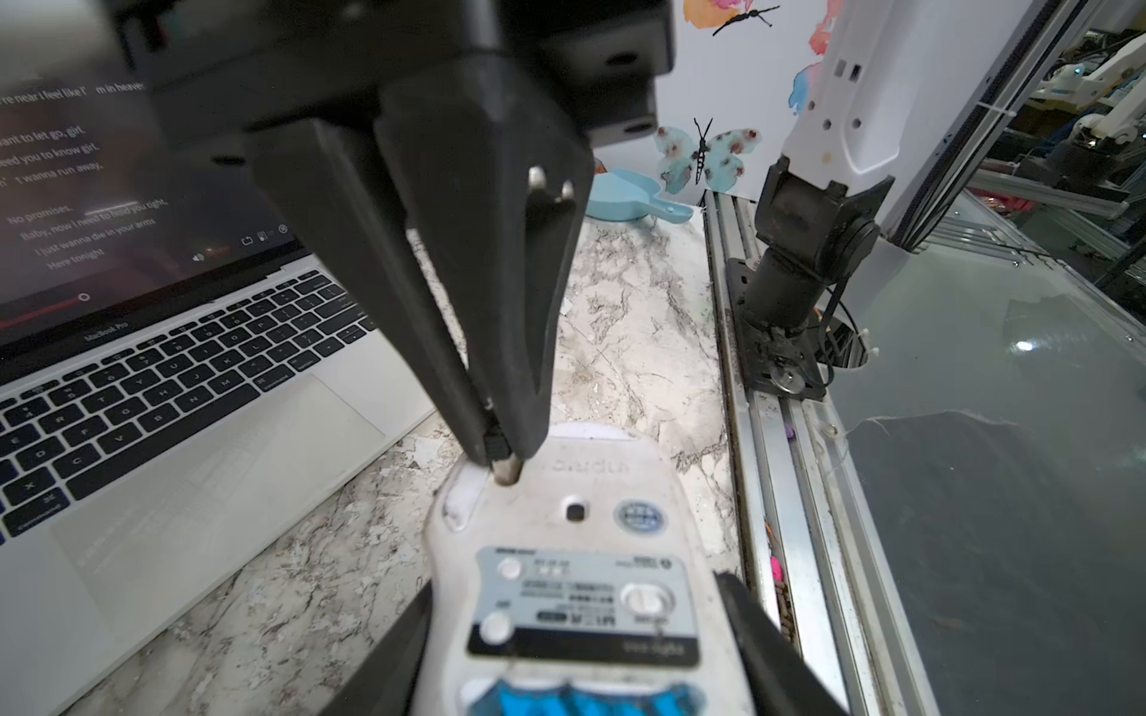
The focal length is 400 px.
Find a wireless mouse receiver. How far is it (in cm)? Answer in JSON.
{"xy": [498, 448], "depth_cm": 9.5}
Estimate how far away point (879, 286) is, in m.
0.516
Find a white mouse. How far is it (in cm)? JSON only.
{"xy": [570, 496], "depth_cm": 9.1}
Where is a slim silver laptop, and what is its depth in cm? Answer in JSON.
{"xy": [185, 402], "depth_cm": 26.4}
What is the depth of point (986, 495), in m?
0.312
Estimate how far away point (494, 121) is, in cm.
6.1
